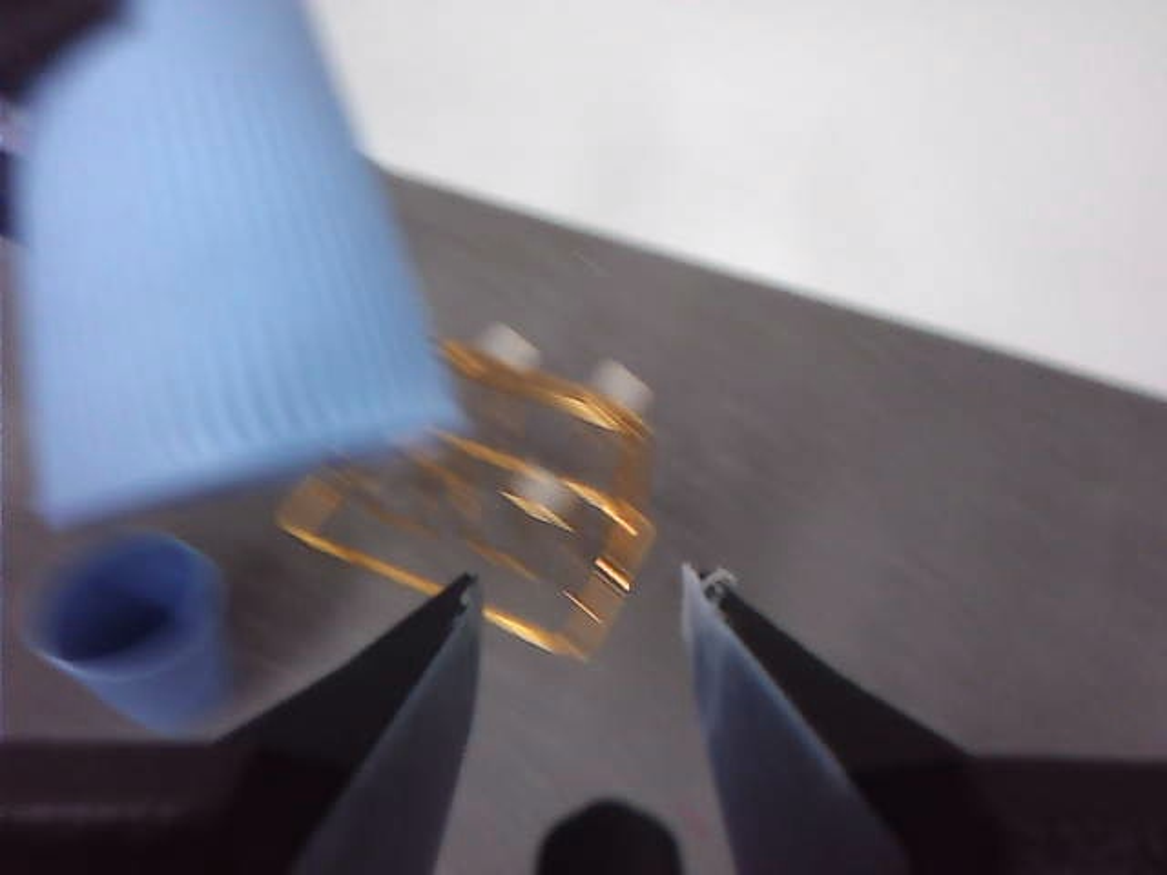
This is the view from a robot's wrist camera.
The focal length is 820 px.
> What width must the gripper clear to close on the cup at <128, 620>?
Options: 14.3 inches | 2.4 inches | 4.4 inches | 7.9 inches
4.4 inches
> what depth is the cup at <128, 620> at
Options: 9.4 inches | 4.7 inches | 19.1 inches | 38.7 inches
19.1 inches
